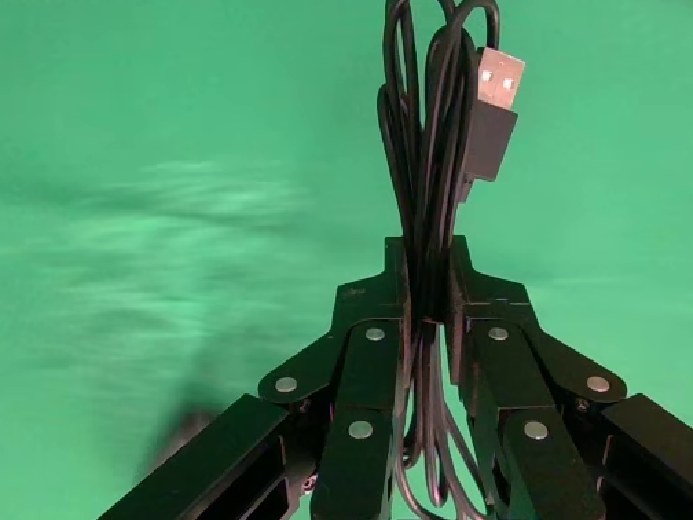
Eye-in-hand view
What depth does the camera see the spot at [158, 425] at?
30.3 centimeters.
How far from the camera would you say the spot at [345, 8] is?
27.3 centimeters.
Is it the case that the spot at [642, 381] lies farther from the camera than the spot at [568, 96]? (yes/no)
Yes.
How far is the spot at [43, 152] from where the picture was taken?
26.8 centimeters.
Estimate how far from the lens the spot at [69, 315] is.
28.6 centimeters.
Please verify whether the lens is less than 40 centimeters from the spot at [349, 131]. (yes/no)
Yes.
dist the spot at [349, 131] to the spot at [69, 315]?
15.5 centimeters.
